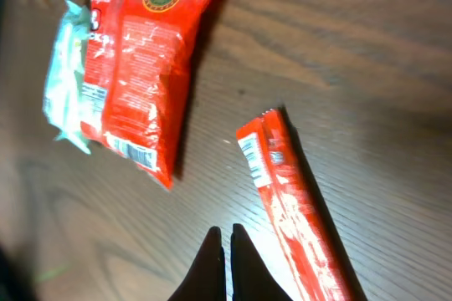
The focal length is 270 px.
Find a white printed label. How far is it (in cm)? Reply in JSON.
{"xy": [249, 145], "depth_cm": 16.9}
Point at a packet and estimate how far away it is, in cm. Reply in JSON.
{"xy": [67, 69], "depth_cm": 24.1}
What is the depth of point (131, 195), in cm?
24.9
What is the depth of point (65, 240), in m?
0.320
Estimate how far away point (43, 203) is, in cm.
34.7
